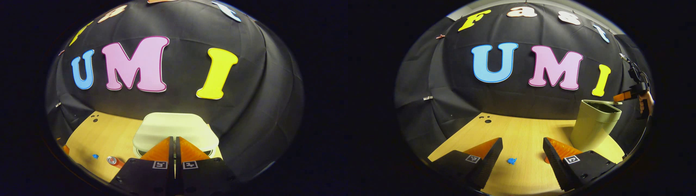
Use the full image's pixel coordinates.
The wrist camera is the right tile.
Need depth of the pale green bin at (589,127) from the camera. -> approx. 28.8 centimeters
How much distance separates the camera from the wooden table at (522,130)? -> approx. 55.9 centimeters
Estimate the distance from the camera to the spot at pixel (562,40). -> approx. 40.6 centimeters
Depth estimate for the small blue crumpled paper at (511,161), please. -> approx. 30.5 centimeters
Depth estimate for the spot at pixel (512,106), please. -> approx. 65.5 centimeters
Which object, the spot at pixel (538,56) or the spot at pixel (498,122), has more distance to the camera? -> the spot at pixel (498,122)
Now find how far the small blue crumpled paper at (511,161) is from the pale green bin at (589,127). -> approx. 39.5 centimeters
